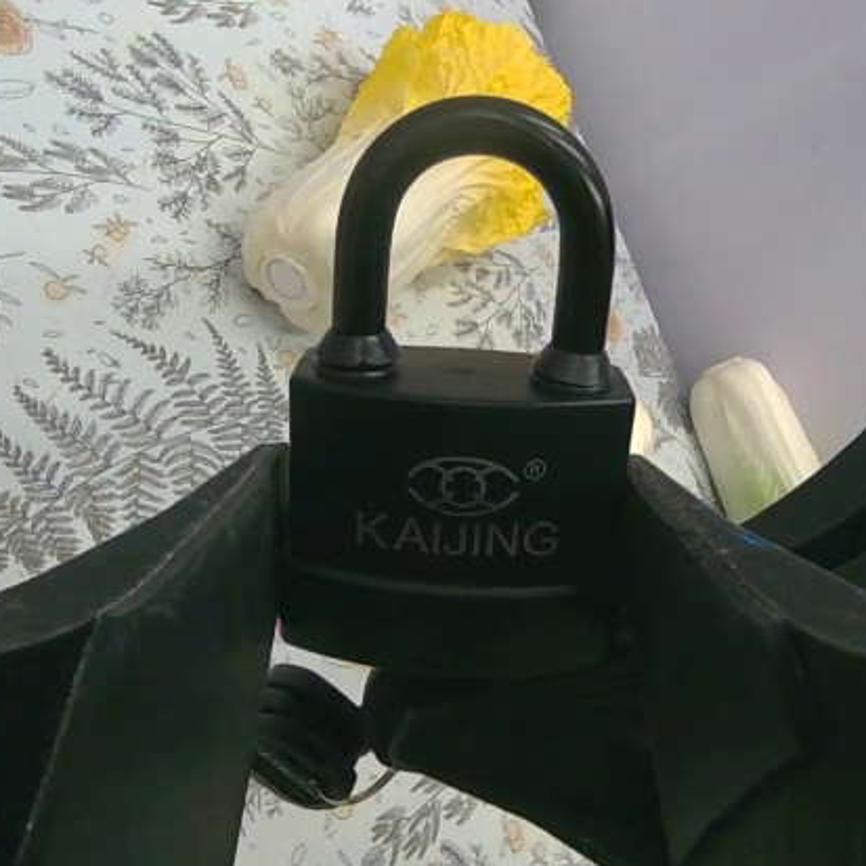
Side to side, the width of the black KAIJING padlock is about 51 mm.
The longest side of the black KAIJING padlock is approximately 85 mm.
